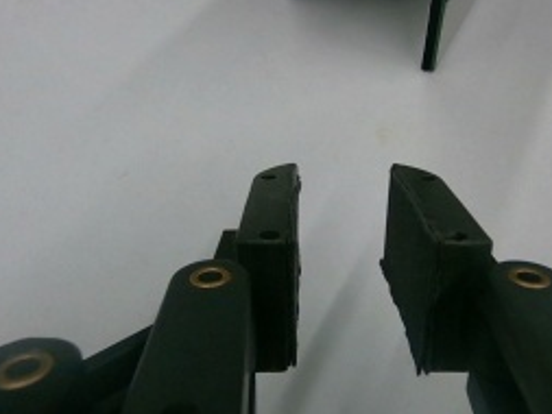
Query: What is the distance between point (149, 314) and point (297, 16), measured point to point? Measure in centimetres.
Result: 14.0
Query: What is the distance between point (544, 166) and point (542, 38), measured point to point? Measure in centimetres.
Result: 7.9
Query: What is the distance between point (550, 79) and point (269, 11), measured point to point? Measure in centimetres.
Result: 12.2
